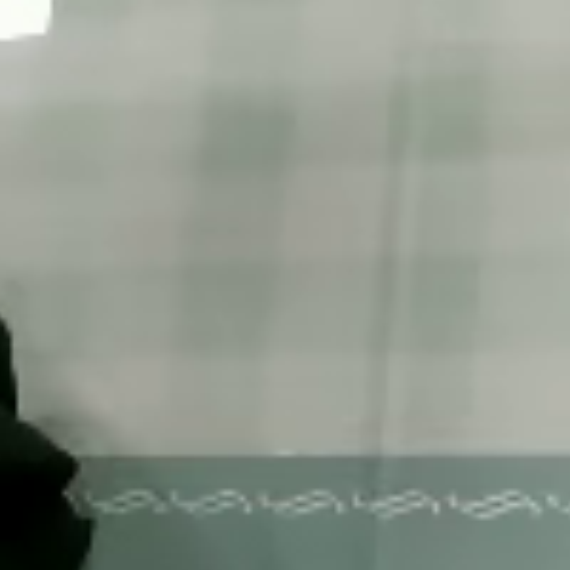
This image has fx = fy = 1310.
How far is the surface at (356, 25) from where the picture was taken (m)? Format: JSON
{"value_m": 0.548}

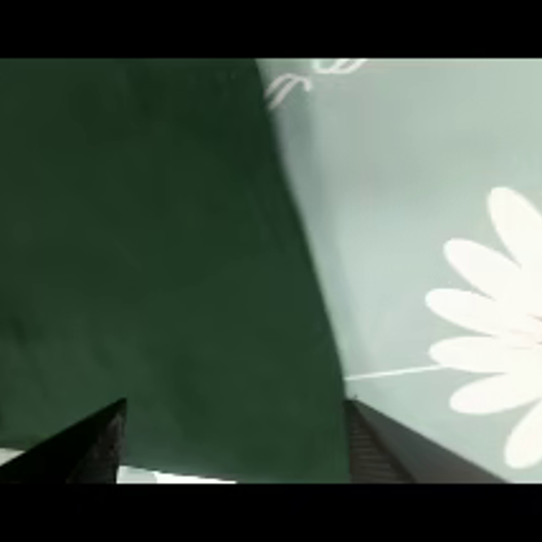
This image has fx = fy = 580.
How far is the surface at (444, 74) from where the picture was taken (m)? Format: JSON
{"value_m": 0.198}

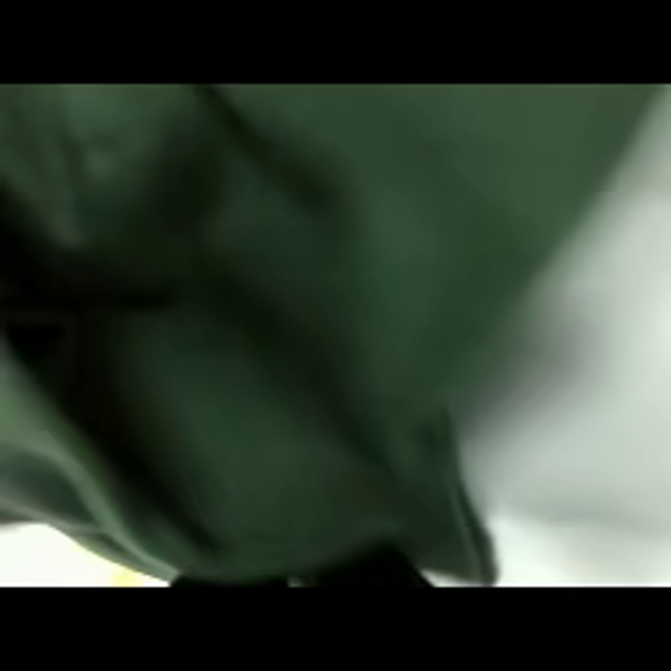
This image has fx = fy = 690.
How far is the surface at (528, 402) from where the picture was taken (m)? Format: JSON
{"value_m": 0.139}

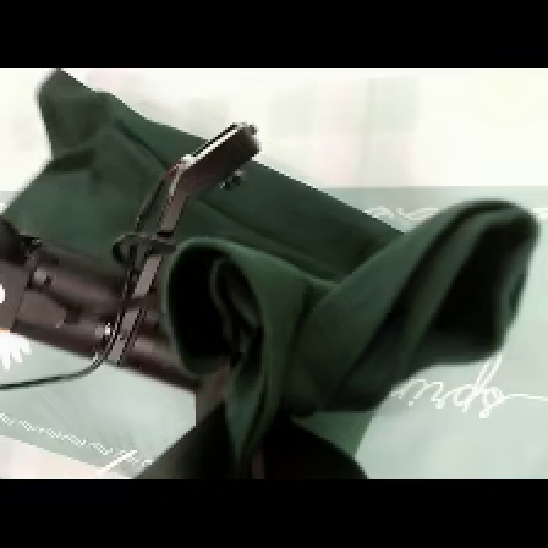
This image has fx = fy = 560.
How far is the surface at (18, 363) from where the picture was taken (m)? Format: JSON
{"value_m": 0.611}

